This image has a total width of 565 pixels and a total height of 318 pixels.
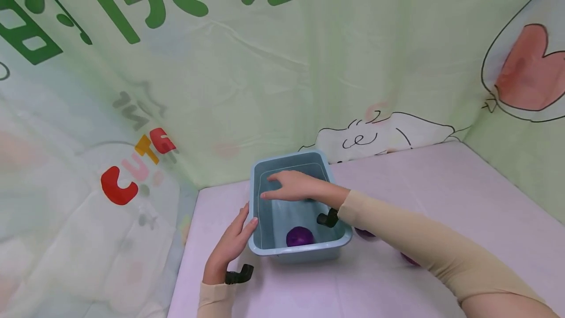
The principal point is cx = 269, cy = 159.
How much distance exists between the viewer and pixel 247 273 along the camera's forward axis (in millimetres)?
491

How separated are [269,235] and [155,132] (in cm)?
49.5

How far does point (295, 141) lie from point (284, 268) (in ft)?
1.374

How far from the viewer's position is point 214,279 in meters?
0.450

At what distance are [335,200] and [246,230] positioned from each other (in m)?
0.218

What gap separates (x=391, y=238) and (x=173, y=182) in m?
0.642

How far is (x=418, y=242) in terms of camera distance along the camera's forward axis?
0.333m

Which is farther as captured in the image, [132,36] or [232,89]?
[232,89]

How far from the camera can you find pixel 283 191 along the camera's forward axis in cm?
44.9

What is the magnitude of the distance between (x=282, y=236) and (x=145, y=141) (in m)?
0.517

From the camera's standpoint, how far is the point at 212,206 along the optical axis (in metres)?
0.795

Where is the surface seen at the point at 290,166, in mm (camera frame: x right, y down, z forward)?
(68, 25, 676)

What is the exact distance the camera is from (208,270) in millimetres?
457

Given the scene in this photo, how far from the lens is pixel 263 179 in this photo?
659 mm

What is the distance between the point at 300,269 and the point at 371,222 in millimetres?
299

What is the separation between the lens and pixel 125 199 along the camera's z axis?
52.1 cm

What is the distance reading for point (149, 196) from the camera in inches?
23.66

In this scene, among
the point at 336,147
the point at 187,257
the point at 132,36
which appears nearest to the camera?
the point at 132,36

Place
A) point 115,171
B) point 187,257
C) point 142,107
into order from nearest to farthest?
1. point 115,171
2. point 142,107
3. point 187,257

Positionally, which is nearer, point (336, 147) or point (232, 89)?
point (232, 89)

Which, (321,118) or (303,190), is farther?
(321,118)

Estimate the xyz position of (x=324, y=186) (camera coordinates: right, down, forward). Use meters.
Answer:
(0.111, 0.058, 0.422)

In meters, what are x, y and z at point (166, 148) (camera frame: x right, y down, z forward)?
(-0.343, -0.043, 0.705)
